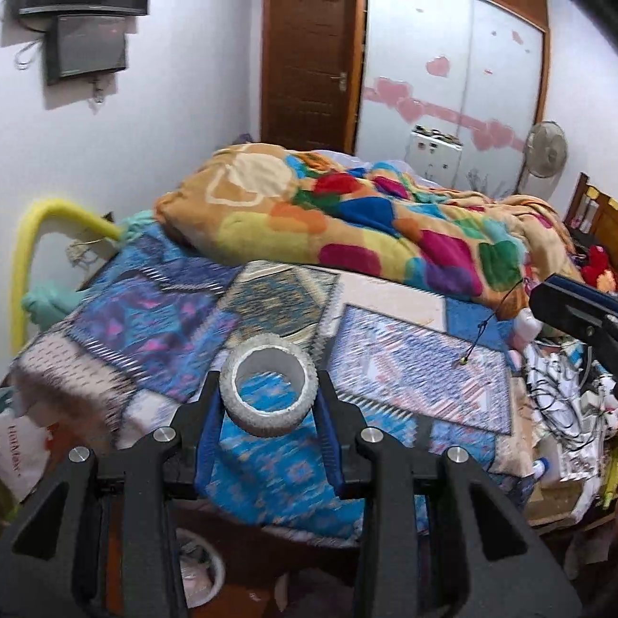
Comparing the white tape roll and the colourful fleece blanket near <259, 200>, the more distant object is the colourful fleece blanket.
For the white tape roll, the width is 0.036 m.
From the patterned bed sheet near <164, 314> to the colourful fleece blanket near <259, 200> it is 0.387 m.
